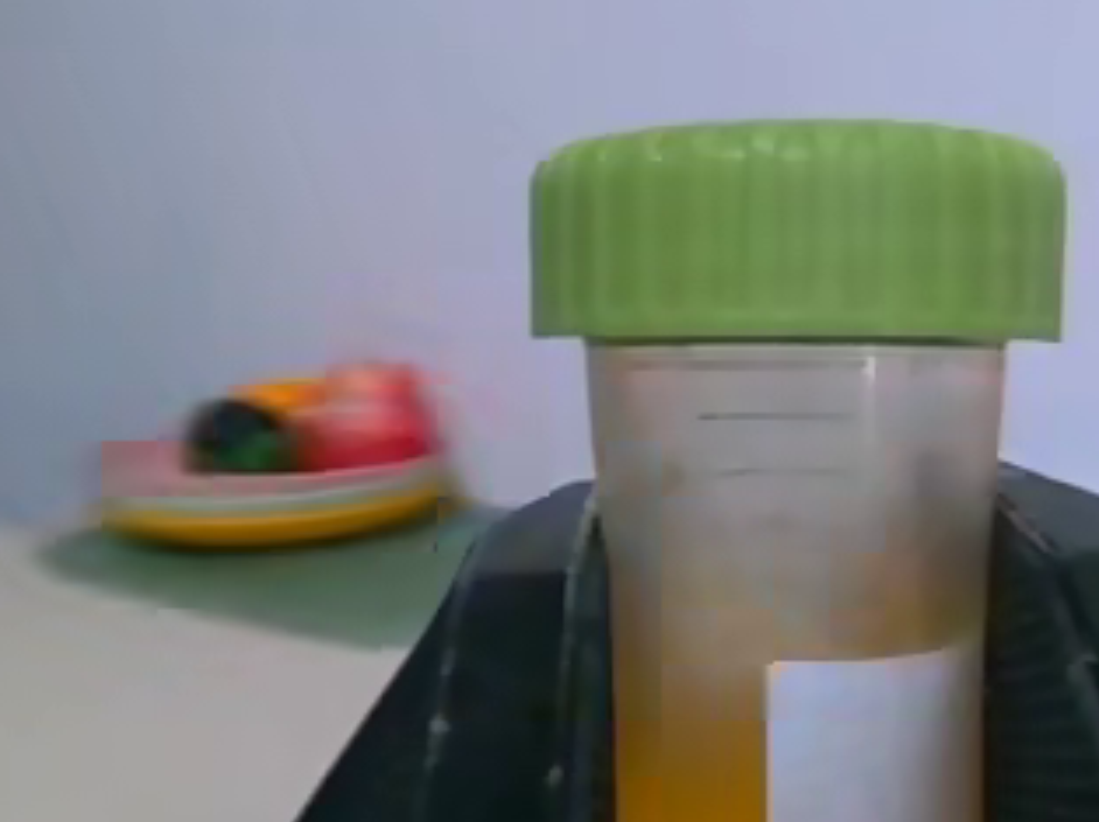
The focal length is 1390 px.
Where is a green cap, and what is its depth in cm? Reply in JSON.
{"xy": [757, 229], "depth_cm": 7.8}
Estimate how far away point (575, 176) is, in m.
0.083
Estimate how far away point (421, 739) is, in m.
0.068
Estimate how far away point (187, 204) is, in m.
0.871
